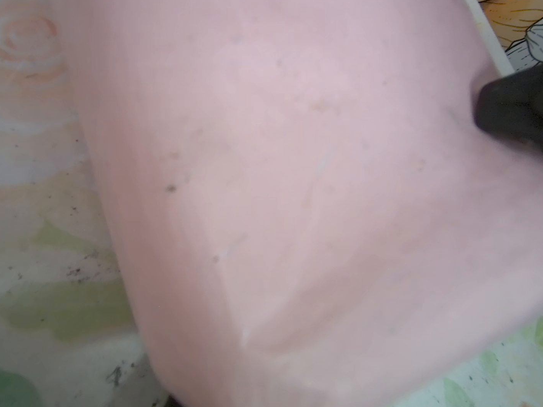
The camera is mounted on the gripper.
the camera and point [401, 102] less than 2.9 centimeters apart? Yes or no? No.
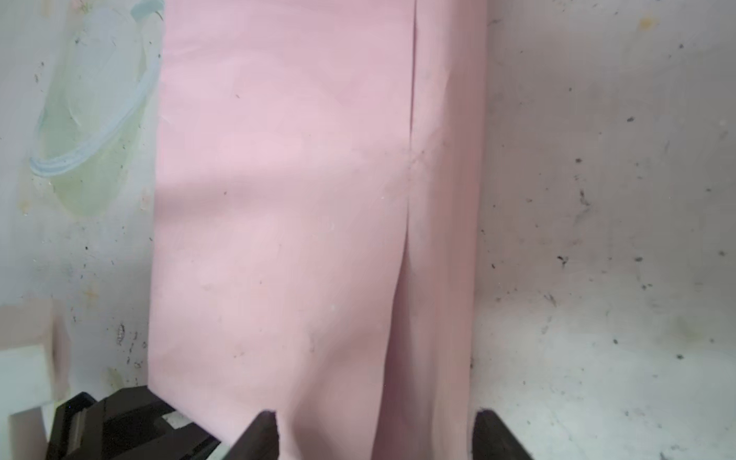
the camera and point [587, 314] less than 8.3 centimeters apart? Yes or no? No.
